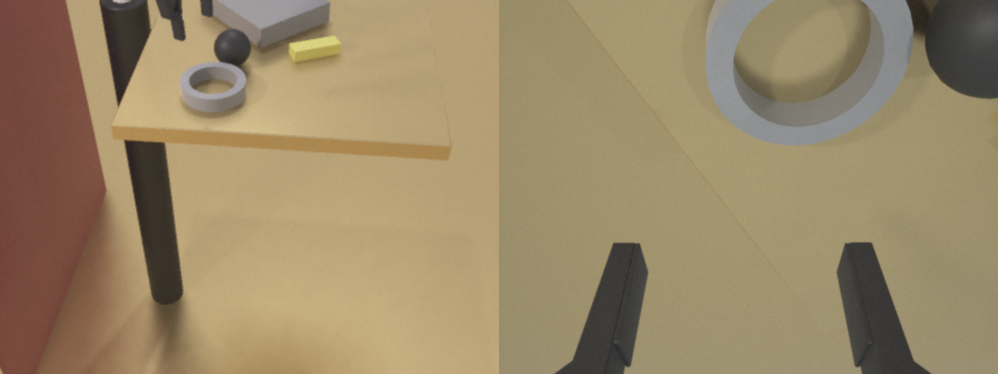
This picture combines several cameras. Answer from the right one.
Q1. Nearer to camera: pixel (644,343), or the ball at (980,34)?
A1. the ball at (980,34)

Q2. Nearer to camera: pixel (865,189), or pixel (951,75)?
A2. pixel (951,75)

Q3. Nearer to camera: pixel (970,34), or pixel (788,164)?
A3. pixel (970,34)

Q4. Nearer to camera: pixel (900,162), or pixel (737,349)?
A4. pixel (900,162)

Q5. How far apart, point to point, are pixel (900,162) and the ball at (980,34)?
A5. 13.1 cm

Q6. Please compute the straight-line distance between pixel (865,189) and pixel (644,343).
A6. 247.1 cm

